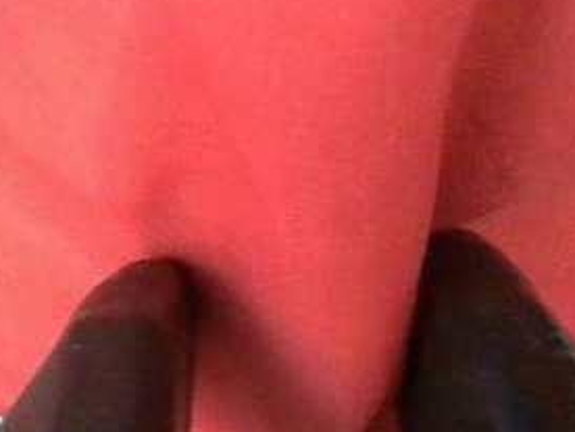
the red fabric @ 271,5 distance from the surface at 421,366 (centimeters) = 3
range the surface at 444,243 to the surface at 334,424 (centimeters) = 2
the surface at 419,412 depth value (centimeters) = 7
the surface at 280,53 vs the surface at 105,211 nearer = surface at 280,53
depth reading for the surface at 334,424 (centimeters) = 8
lens-to-red fabric @ 271,5 distance (centimeters) = 7
estimated depth of the surface at 371,395 (centimeters) = 8
